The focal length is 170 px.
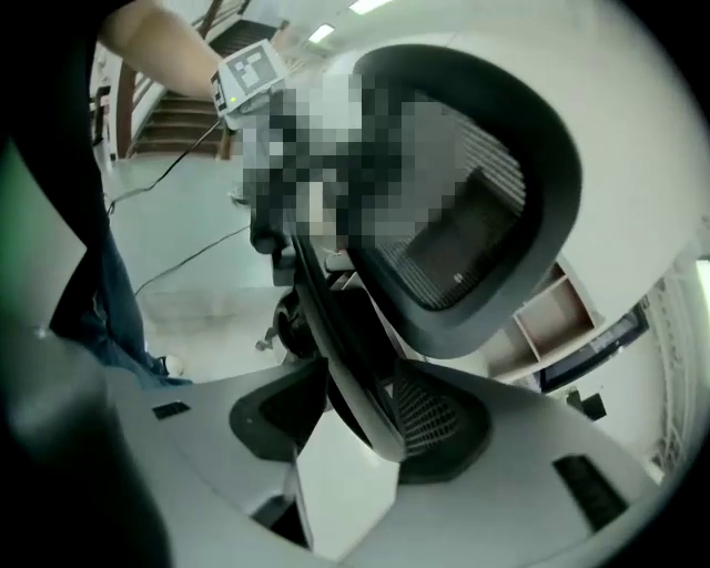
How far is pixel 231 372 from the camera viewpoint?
0.791 metres

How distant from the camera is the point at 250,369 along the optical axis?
0.857 meters

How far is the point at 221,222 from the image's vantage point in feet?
3.416

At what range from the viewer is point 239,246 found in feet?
3.393

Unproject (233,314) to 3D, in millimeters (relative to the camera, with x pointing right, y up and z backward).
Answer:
(-848, -240, -976)

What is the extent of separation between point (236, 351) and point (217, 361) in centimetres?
13.3

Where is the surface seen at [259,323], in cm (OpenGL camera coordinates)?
(-68.6, -30.5, -104.3)

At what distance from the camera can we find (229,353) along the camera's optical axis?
0.841 metres

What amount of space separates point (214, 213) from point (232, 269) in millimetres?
594

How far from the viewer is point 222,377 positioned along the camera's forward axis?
0.746m

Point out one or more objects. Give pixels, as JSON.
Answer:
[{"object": "frame bar", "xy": [332, 332]}]

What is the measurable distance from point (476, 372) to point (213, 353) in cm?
146.8

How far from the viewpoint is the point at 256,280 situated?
1020 mm

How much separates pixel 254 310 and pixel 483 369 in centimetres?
146.2

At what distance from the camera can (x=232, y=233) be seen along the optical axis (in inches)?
41.09
